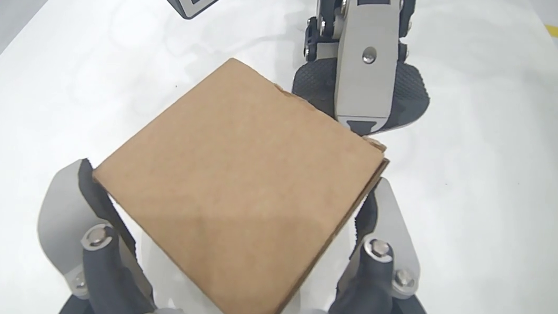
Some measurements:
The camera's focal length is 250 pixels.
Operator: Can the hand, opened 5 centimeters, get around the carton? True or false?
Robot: False.
